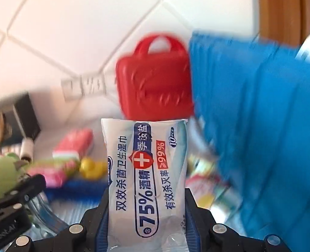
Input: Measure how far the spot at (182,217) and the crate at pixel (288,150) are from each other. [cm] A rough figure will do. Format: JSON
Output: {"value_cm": 11}
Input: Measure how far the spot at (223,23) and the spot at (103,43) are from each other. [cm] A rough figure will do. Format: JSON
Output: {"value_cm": 50}
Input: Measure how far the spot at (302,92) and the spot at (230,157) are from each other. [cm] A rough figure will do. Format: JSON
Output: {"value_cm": 18}
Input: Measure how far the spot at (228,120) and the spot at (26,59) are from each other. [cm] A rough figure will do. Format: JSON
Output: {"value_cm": 70}
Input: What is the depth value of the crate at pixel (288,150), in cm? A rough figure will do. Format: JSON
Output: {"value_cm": 13}
